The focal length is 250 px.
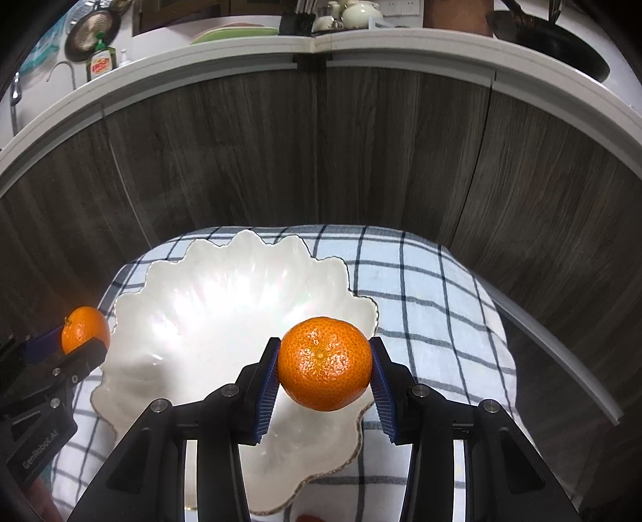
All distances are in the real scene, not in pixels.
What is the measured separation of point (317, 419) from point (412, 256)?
25.5 cm

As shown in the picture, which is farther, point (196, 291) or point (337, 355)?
point (196, 291)

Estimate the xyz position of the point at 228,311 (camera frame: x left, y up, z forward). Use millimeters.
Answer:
(112, -40, 276)

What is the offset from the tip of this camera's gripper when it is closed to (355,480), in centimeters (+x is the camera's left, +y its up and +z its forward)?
(-2.6, -13.8, 2.9)

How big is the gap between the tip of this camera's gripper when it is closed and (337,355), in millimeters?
37

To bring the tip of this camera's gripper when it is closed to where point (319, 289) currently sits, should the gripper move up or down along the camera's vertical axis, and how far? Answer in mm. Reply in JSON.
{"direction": "up", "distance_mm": 24}

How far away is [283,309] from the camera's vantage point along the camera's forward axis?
0.908ft

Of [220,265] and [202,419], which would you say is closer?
[202,419]

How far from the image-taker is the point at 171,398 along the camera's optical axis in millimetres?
198

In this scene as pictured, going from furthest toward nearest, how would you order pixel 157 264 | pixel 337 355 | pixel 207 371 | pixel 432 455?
1. pixel 157 264
2. pixel 207 371
3. pixel 337 355
4. pixel 432 455

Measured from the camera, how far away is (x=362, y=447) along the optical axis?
0.592ft

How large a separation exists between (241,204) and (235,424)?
530mm

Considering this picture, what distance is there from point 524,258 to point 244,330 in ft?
1.345

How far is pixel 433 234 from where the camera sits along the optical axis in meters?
0.422

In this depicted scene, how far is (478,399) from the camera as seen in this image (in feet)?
0.639

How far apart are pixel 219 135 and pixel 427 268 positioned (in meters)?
0.438

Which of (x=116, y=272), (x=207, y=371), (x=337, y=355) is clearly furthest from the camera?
(x=116, y=272)

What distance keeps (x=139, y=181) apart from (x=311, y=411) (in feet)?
1.499

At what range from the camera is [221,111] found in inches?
14.21

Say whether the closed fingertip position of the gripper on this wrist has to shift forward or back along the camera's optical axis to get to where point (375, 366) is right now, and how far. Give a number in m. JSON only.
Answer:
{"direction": "back", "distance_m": 0.036}

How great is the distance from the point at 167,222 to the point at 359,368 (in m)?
0.487

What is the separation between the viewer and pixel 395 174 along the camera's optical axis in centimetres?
42.4

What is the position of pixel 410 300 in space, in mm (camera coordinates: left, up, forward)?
(-107, -28, 292)

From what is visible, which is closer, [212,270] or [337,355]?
[337,355]

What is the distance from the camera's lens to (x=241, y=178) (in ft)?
1.585

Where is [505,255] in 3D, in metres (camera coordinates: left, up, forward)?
(-0.291, 0.035, 0.319)

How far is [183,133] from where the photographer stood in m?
0.340
